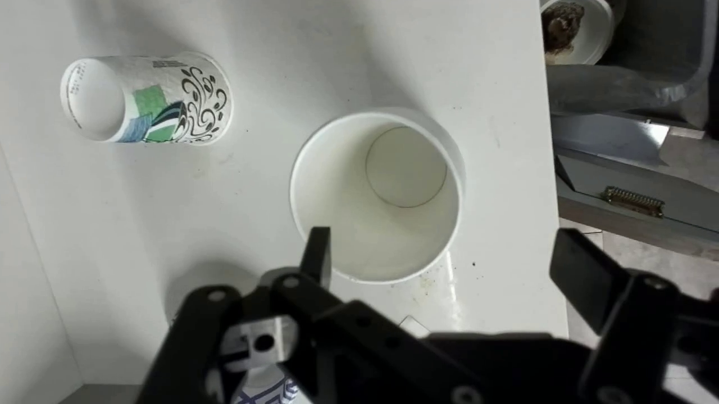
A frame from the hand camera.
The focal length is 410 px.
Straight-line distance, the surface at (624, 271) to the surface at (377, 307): 29.7 centimeters.
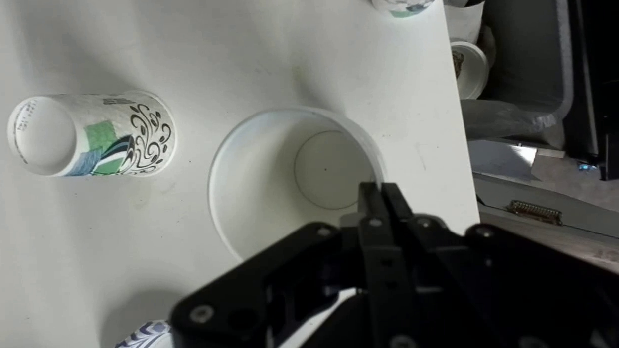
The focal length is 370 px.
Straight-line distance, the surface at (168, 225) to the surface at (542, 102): 62.6 centimeters.
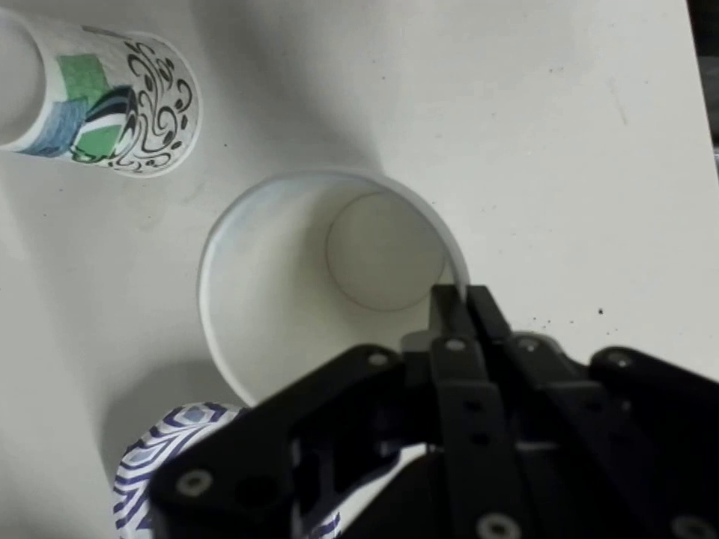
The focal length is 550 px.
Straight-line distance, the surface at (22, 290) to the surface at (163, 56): 19.7 centimeters.
